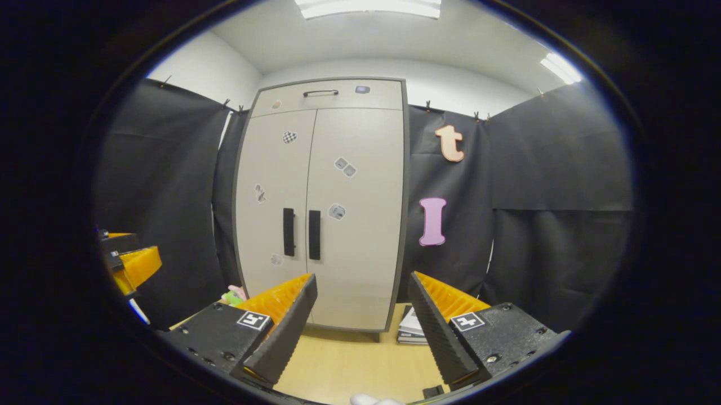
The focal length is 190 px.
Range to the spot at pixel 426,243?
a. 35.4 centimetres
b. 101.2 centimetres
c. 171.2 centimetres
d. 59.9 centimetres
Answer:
b
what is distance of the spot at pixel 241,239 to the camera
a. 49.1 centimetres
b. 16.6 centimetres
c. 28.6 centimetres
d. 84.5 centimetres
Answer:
a
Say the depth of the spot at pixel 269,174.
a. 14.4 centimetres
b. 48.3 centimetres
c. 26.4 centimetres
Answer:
b
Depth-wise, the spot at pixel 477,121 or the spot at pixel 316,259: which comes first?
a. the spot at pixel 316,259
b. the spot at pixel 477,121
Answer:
a
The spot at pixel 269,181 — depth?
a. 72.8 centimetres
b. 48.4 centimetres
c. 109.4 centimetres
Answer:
b
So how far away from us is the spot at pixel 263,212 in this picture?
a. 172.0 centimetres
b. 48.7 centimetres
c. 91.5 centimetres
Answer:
b
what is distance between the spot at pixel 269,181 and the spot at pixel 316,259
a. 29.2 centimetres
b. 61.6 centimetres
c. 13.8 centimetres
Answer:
a
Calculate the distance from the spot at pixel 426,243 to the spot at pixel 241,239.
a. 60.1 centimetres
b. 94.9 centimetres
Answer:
b
